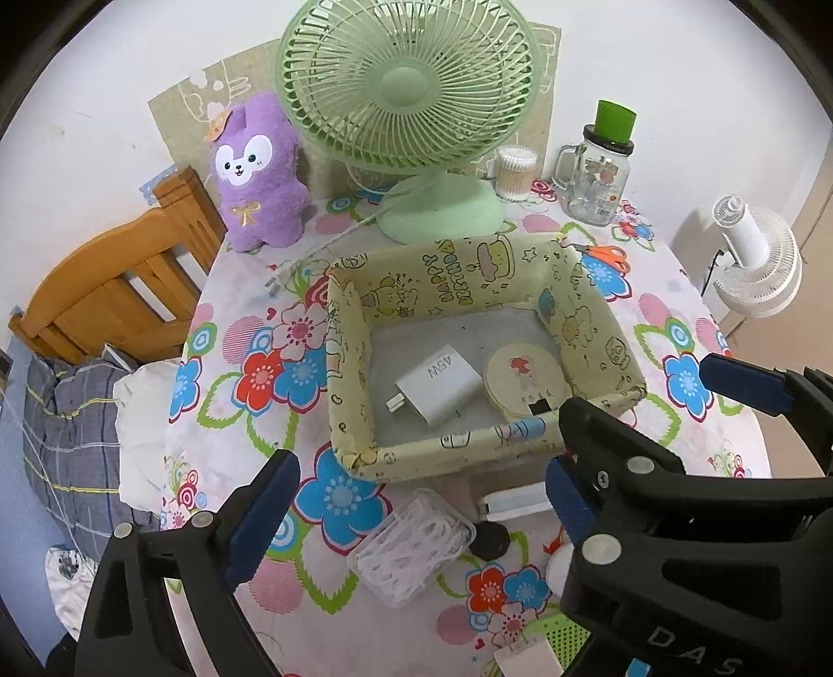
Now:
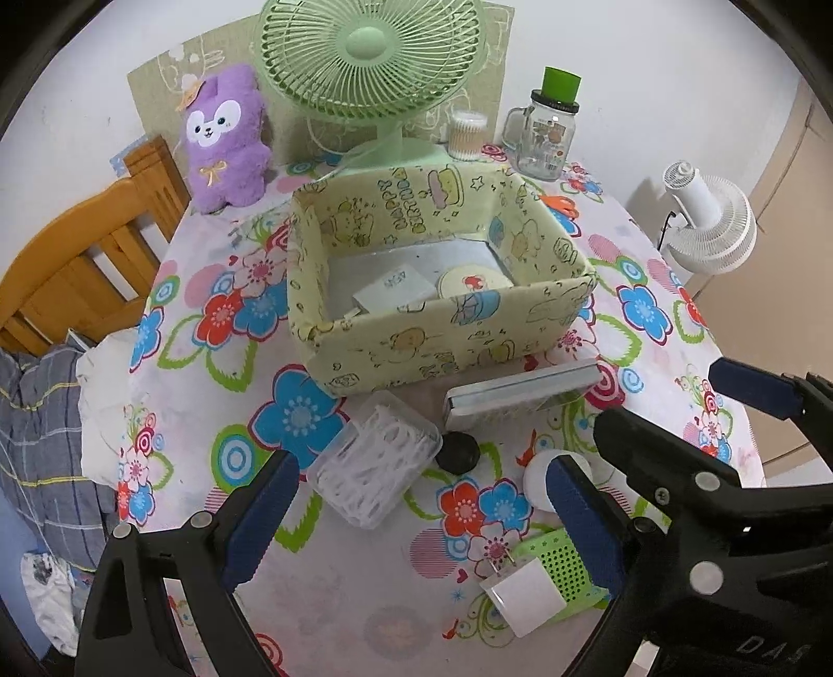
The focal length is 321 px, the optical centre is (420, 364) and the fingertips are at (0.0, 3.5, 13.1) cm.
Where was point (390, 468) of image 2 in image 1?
[424, 558]
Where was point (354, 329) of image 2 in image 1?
[397, 462]
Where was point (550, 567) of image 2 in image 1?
[557, 641]
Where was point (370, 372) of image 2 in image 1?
[411, 474]
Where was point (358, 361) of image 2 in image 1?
[400, 471]
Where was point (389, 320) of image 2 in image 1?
[433, 454]
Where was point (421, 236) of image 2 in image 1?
[468, 307]
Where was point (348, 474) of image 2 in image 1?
[386, 559]
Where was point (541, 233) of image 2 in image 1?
[594, 325]
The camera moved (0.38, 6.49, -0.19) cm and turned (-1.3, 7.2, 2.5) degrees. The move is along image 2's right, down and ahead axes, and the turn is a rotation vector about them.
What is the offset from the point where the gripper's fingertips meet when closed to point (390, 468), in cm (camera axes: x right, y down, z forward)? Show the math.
In image 1: (424, 558)
Lens distortion: too large to triangulate
Estimated depth ≈ 20.1 cm
Right of the camera ≈ -2.0 cm
Down from the camera ≈ 6.8 cm
From the fingertips = (right, down, depth) - fingertips = (-2.0, 6.8, 20.1) - (0.0, 3.5, 13.1) = (-2.0, 3.3, 7.0) cm
Between the fingers? no
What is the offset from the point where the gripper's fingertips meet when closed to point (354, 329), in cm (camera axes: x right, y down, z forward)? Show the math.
In image 1: (397, 462)
Lens distortion: small
Without the rotation = (397, 462) rotated by (1.3, -7.2, -2.5) degrees = (360, 457)
Disparity in y = 457 - 329 = 128 px
Pixels from centre = 457 - 364 = 93 px
Depth = (focal length * move down - pixels from centre * move ahead) / disparity = (321 * 6.49 - 93 * (-0.19)) / 128 = (2083.29 - (-17.67)) / 128 = 2100.96 / 128 = 16.4 cm
Right of the camera = (x - centre x) * depth / focal length = (354 - 420) * 16.4 / 321 = -3.4 cm
Down from the camera = (y - centre y) * depth / focal length = (329 - 364) * 16.4 / 321 = -1.8 cm
From the fingertips = (right, down, depth) - fingertips = (-3.4, -1.8, 16.4) - (0.0, 3.5, 13.1) = (-3.4, -5.3, 3.3) cm
Between the fingers? no
